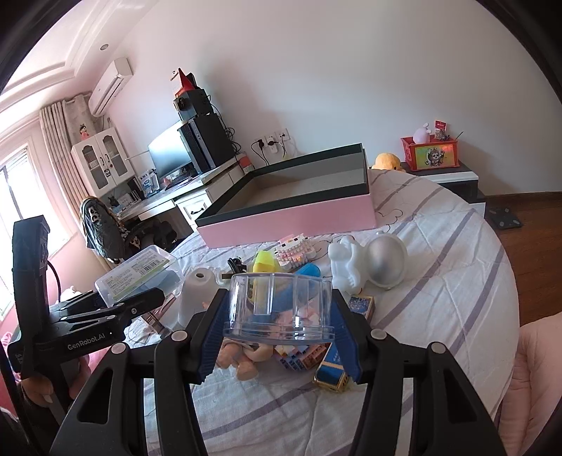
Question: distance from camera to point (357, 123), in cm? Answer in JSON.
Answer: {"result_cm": 112.8}

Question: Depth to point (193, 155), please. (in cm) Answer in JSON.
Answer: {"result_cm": 124.4}

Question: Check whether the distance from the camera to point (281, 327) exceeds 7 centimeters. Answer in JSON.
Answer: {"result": true}

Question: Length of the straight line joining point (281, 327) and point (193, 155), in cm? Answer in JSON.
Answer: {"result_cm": 140.0}

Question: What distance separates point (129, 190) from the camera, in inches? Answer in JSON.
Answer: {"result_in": 81.8}

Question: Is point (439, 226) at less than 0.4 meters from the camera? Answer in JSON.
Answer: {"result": true}

